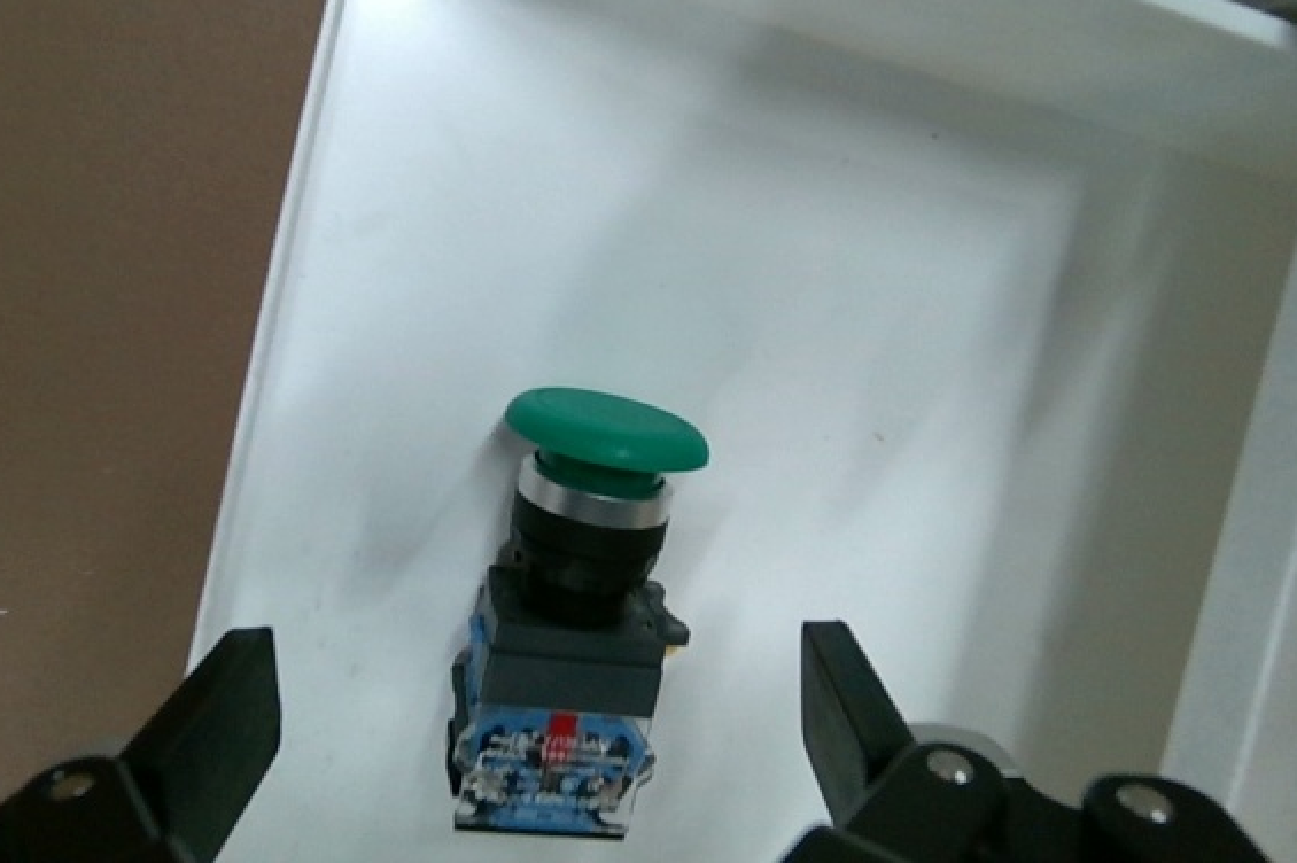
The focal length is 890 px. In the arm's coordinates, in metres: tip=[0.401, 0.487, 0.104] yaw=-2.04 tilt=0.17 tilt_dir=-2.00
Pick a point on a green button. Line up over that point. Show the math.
Green button: at (588, 570)
Spot straight below the gripper: (539, 639)
Error right in the image: about 0.008 m
Error up in the image: about 0.014 m
Image right, in the arm's axes = (cos(yaw), sin(yaw)) = (cos(-2.04), sin(-2.04)) = (-0.452, -0.892)
Image up, in the arm's axes = (-sin(yaw), cos(yaw)) = (0.892, -0.452)
Move = error right * image right + error up * image up = 0.008 * (-0.452, -0.892) + 0.014 * (0.892, -0.452) = (0.009, -0.013) m
Target = tip + move = (0.401, 0.487) + (0.009, -0.013) = (0.410, 0.474) m
Length of the move = sqrt(0.009^2 + (-0.013)^2) = 0.016 m
Already lined up (within 0.02 m)? 0.016 < 0.02, so yes
